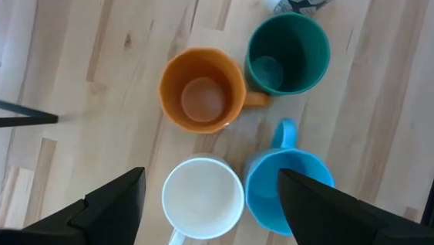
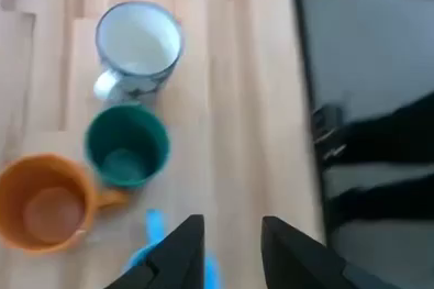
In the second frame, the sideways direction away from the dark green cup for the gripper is right.
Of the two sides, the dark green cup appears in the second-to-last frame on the right.
